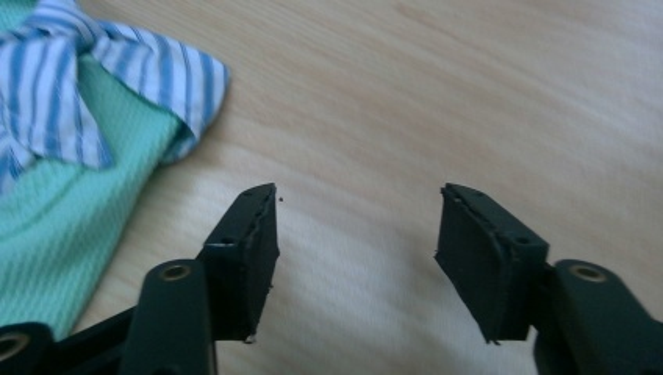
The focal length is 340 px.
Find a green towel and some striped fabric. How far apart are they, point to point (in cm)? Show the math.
Green towel: pixel (68, 205), depth ~ 11.2 cm
Striped fabric: pixel (174, 74), depth ~ 13.7 cm
Offset in the image plane ~ 5.7 cm
Depth offset = 13.7 - 11.2 = 2.5 cm
Distance = sqrt(offset in the image plane**2 + depth offset**2) = sqrt(5.7**2 + 2.5**2) = 6.2 cm
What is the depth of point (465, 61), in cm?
15.5
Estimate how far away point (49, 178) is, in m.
0.12
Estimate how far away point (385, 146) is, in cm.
13.6
